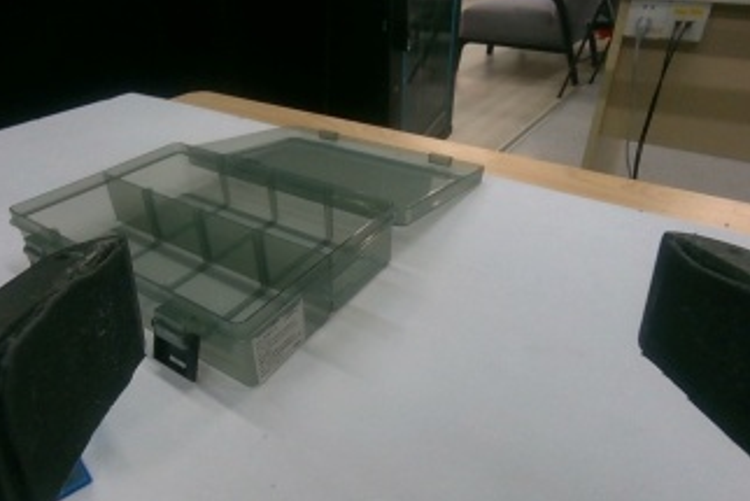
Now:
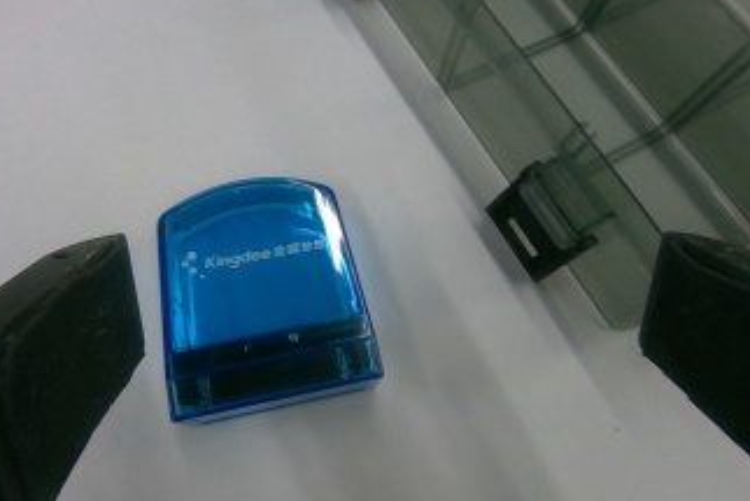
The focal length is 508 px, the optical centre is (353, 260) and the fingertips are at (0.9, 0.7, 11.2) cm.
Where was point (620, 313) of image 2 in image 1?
[252, 376]
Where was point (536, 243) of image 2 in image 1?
[183, 358]
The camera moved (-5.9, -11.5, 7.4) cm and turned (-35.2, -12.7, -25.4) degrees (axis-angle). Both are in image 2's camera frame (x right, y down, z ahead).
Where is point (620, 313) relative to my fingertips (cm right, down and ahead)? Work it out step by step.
Same point in image 1: (252, 376)
Lens distortion: small
With the camera's turn undone = (252, 376) rotated by (35.2, 12.7, 25.4) degrees = (394, 29)
Shift in y = 29 - 313 = -284 px
Pixels from centre = 29 - 260 = -231 px
Depth = (focal length * move down - pixels from centre * move ahead) / shift = (508 * (-11.5) - (-231) * 7.4) / (-284) = (-5842 - (-1709.4)) / (-284) = -4132.6 / (-284) = 14.6 cm
Right of the camera = (x - centre x) * depth / focal length = (620 - 353) * 14.6 / 508 = 7.7 cm
Down from the camera = (y - centre y) * depth / focal length = (313 - 260) * 14.6 / 508 = 1.5 cm
From the fingertips = (right, down, depth) - fingertips = (7.7, 1.5, 14.6) - (0.9, 0.7, 11.2) = (6.8, 0.8, 3.4) cm
Between the fingers? no
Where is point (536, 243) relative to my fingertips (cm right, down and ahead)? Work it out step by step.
Same point in image 1: (183, 358)
Lens distortion: small
With the camera's turn undone = (183, 358) rotated by (35.2, 12.7, 25.4) degrees = (336, -22)
Shift in y = -22 - 243 = -265 px
Pixels from centre = -22 - 260 = -282 px
Depth = (focal length * move down - pixels from centre * move ahead) / shift = (508 * (-11.5) - (-282) * 7.4) / (-265) = (-5842 - (-2086.8)) / (-265) = -3755.2 / (-265) = 14.2 cm
Right of the camera = (x - centre x) * depth / focal length = (536 - 353) * 14.2 / 508 = 5.1 cm
Down from the camera = (y - centre y) * depth / focal length = (243 - 260) * 14.2 / 508 = -0.5 cm
From the fingertips = (right, down, depth) - fingertips = (5.1, -0.5, 14.2) - (0.9, 0.7, 11.2) = (4.2, -1.2, 3.0) cm
Between the fingers? no
